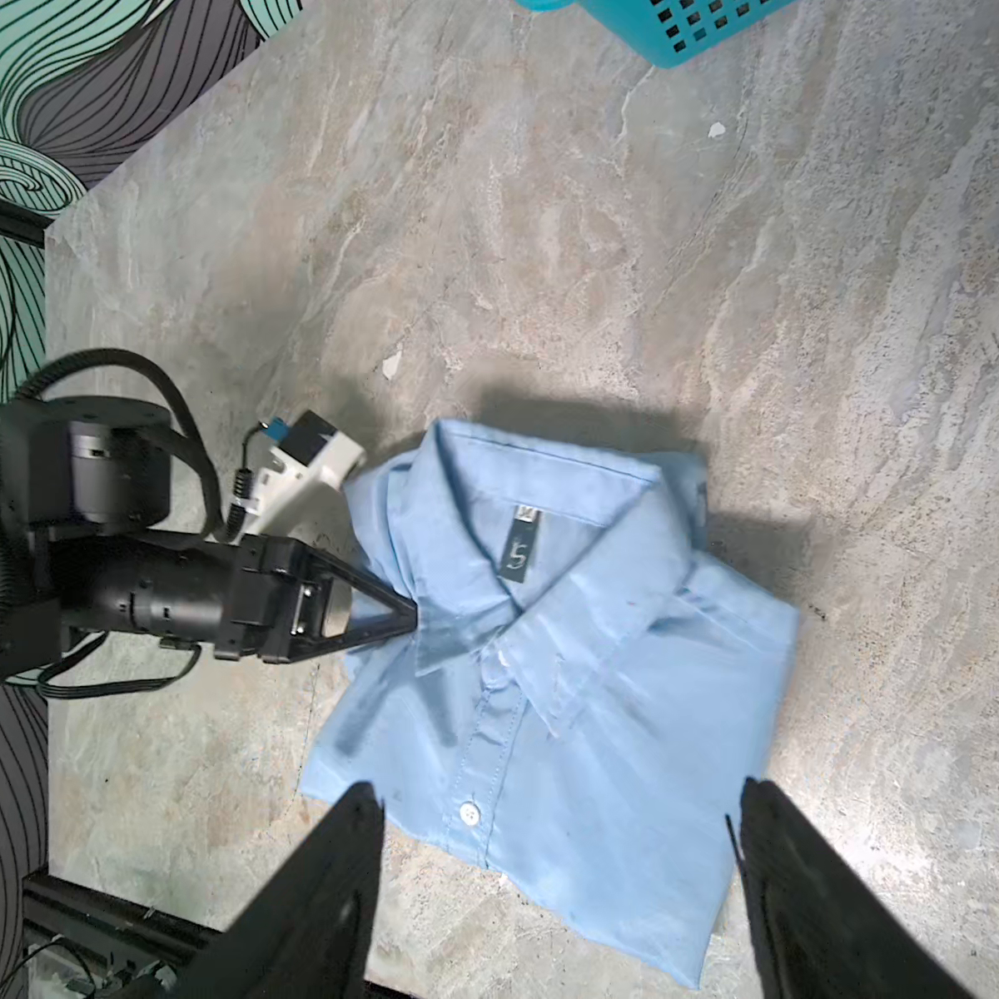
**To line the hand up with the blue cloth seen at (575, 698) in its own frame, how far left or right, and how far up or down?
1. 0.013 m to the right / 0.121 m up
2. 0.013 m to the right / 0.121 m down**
2

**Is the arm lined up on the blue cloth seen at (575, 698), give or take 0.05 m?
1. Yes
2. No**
2

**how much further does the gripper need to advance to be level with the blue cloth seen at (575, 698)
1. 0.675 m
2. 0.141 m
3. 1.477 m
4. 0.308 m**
2

